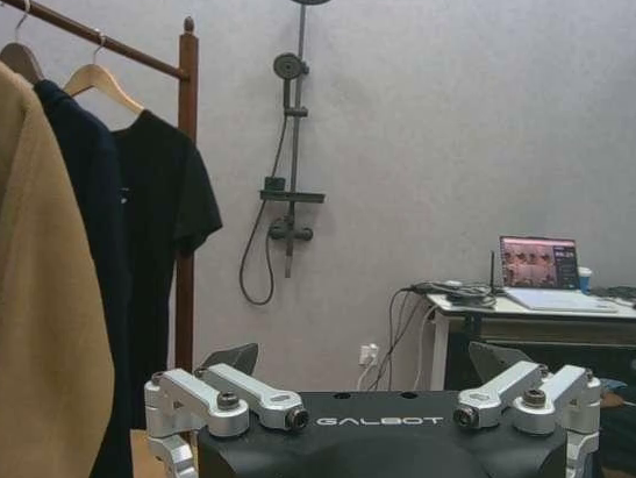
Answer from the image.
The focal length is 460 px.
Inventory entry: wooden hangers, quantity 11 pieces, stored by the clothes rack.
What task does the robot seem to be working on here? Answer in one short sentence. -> It seems to be handling clothes on a hanging rack.
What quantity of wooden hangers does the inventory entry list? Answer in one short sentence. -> The entry lists 11 pieces.
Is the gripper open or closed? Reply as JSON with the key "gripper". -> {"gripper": "open"}
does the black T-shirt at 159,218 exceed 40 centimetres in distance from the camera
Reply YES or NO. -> YES.
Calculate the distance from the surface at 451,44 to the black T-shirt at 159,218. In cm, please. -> ~167 centimetres.
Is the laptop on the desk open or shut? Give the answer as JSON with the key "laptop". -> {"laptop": "open"}
